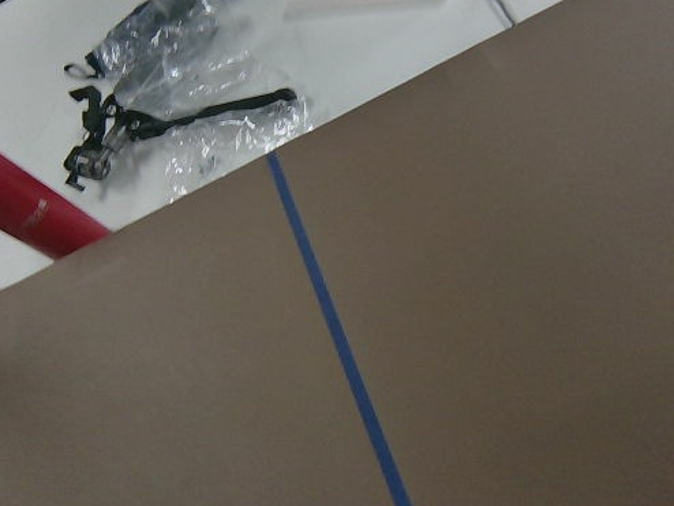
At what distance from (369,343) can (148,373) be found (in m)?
0.165

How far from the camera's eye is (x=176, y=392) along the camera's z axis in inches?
17.24

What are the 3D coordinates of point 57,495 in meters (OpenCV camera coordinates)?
(-0.189, 0.165, 0.438)

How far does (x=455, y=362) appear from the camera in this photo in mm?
373

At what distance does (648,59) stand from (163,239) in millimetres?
374

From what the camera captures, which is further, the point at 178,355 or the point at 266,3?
the point at 266,3

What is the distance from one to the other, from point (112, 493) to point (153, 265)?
0.164 metres

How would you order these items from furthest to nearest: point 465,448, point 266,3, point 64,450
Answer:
point 266,3 > point 64,450 > point 465,448

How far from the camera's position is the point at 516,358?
0.361 m

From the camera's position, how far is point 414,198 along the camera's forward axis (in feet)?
1.420

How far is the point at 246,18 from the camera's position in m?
0.703

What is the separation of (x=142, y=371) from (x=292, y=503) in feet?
0.498

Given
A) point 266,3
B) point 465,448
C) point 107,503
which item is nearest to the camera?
point 465,448

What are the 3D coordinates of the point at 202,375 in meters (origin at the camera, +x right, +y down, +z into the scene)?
(-0.091, 0.083, 0.436)

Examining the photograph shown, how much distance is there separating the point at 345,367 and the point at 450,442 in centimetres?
8.1

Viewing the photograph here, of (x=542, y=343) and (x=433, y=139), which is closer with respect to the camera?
(x=542, y=343)

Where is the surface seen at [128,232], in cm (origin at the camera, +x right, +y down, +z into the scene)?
(-16.7, -1.6, 52.1)

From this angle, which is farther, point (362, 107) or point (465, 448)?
point (362, 107)

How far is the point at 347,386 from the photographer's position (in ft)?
1.285

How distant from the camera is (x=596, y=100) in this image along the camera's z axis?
0.415 metres

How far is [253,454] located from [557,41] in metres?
0.350

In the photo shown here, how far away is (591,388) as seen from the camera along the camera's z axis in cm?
33.9

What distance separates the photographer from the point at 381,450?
1.203 ft
